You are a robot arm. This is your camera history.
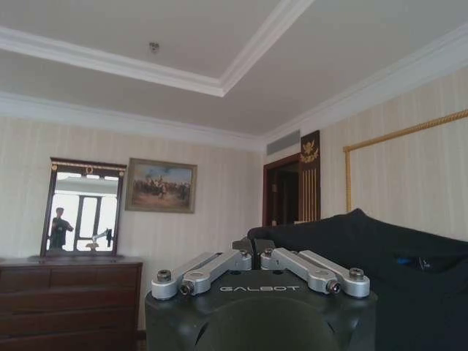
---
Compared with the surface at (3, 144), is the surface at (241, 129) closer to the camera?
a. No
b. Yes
a
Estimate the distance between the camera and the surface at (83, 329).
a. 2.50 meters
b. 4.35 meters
a
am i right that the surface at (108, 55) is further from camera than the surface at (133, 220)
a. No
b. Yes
a
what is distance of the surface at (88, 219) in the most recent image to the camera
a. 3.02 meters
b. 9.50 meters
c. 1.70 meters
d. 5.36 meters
a
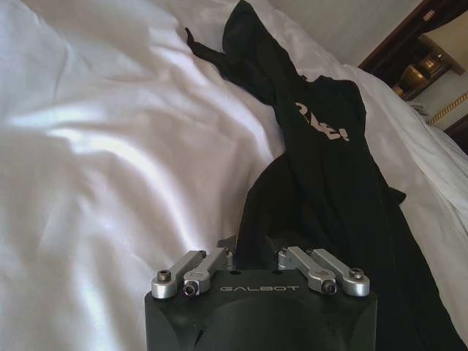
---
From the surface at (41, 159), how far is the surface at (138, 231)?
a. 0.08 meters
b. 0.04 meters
a
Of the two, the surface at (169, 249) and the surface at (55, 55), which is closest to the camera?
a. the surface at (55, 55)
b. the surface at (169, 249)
b
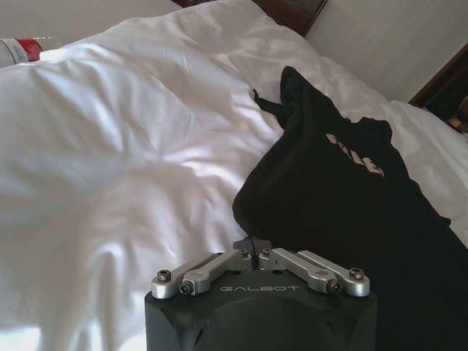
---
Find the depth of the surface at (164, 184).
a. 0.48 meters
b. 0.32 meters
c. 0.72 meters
b
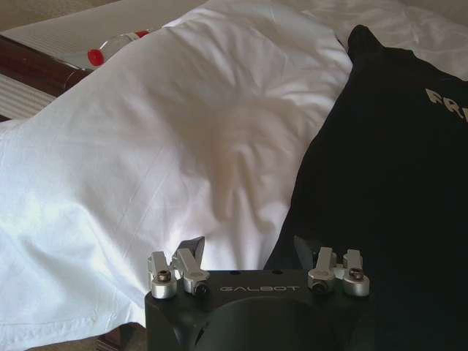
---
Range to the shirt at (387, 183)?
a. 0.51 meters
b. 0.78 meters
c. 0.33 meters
c
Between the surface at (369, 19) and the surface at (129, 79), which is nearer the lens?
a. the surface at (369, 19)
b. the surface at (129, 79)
b
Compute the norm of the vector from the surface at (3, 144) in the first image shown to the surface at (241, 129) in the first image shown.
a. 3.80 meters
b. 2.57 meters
b
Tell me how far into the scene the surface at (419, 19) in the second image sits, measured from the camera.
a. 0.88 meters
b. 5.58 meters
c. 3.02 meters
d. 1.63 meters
c
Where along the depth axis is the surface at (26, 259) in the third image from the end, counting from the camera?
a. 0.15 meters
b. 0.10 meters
a
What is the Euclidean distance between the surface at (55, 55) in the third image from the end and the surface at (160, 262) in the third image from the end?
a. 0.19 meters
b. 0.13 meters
a
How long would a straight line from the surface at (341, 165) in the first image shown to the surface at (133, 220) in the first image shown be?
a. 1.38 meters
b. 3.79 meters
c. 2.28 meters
c
